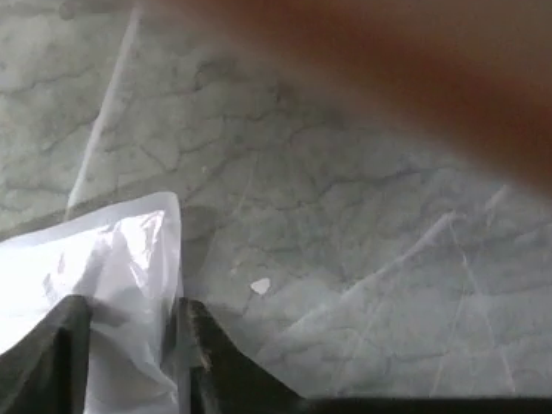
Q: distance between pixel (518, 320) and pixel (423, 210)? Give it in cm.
3.4 cm.
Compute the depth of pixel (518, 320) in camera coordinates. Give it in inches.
6.3 in.
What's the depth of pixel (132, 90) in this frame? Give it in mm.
147 mm.
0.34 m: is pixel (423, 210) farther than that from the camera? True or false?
False.
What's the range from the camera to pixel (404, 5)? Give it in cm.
15.2 cm.
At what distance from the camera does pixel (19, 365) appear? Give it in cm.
9.6 cm.
